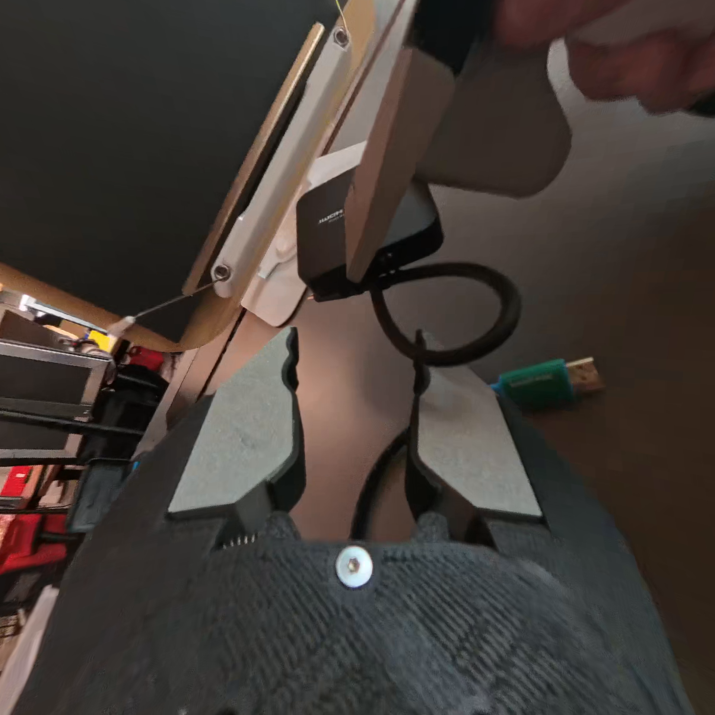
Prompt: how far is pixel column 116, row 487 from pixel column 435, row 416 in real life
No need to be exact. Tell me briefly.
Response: About 0.43 meters, straight-line.

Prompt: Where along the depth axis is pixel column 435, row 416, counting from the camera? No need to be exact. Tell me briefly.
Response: It's about 0.08 meters away.

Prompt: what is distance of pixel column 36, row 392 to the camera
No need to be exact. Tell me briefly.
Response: That's 0.55 meters.

